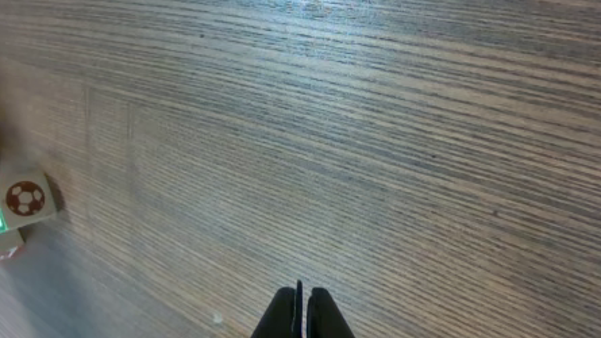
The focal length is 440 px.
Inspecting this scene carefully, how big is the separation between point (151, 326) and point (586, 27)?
0.790 ft

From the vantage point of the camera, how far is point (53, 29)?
0.774ft

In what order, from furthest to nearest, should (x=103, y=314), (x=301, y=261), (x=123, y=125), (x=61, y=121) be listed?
(x=103, y=314) → (x=61, y=121) → (x=123, y=125) → (x=301, y=261)

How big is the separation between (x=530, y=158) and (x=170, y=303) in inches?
7.32

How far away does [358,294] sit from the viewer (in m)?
0.166

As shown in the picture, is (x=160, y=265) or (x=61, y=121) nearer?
(x=160, y=265)

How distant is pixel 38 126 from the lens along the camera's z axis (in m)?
0.265

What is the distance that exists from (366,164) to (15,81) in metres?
0.237

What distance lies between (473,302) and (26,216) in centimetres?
24.6

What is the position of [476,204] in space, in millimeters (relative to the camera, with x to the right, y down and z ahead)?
(54, 11, 135)

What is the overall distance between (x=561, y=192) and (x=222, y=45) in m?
0.130

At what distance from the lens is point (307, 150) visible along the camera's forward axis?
164 mm

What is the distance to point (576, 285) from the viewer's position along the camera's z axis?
0.411ft

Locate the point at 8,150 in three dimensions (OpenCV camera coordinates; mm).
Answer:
(-195, -12, 293)

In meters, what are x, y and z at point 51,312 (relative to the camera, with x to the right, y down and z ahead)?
(-0.174, 0.100, 0.312)

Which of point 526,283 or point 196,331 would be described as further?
point 196,331

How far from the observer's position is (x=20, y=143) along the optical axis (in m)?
0.281

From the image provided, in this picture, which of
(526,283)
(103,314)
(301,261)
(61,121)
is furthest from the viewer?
(103,314)

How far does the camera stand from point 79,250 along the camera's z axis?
27.2cm

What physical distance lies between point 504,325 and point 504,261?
2.1 centimetres

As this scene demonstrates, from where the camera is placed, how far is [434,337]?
0.503 feet

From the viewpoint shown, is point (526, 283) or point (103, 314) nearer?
point (526, 283)

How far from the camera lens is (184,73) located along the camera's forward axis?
189mm
